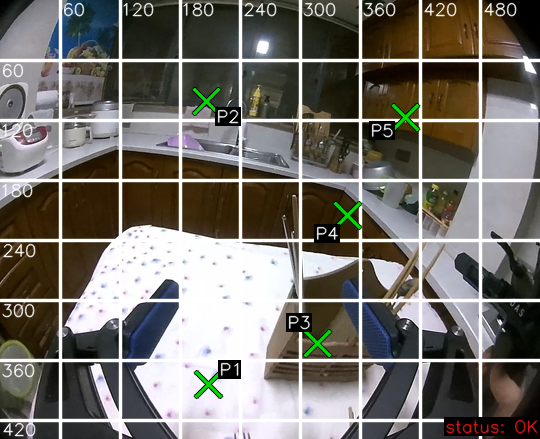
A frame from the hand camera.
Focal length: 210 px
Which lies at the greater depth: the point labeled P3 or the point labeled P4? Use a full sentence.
Measured from the camera, the farther of the point labeled P3 and the point labeled P4 is the point labeled P4.

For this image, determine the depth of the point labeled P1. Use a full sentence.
The point labeled P1 appears at a camera distance of 203 millimeters.

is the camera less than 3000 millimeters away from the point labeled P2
yep

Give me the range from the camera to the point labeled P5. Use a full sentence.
The point labeled P5 appears at a camera distance of 1006 millimeters.

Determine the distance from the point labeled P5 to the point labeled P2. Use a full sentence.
The point labeled P2 lies at a distance from the point labeled P5 of about 1529 millimeters.

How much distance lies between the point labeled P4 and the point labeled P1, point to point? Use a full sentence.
A straight line from the point labeled P4 to the point labeled P1 would be 1095 millimeters long.

